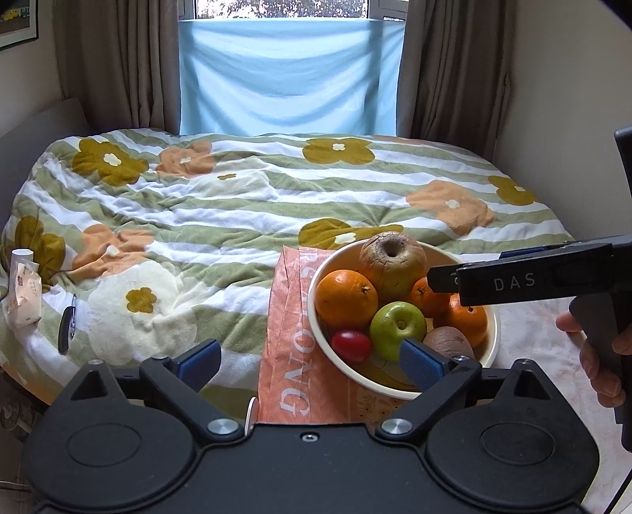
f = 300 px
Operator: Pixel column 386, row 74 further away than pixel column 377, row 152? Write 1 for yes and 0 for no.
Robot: 1
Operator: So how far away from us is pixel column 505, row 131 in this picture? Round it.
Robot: 113 cm
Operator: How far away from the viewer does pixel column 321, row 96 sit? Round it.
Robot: 129 cm
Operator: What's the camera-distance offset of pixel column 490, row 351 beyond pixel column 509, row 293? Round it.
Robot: 10 cm
